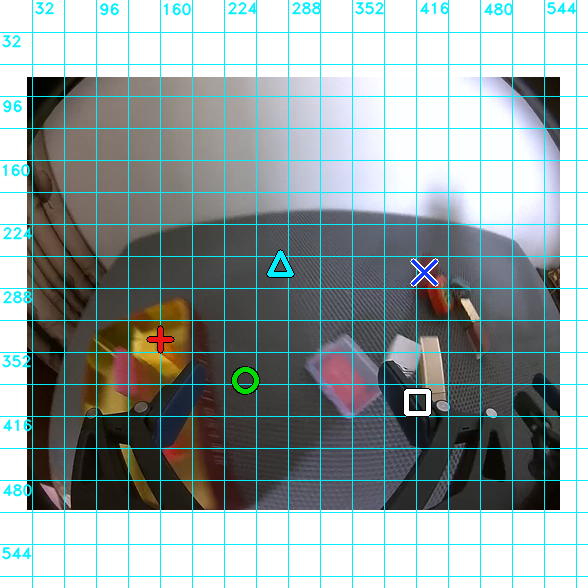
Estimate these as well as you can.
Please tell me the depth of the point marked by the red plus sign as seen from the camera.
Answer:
205 mm
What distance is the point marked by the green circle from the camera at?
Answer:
199 mm
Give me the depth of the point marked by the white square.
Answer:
66 mm
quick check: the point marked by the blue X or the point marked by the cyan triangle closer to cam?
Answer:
the point marked by the blue X
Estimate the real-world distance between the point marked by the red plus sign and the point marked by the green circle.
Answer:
115 mm
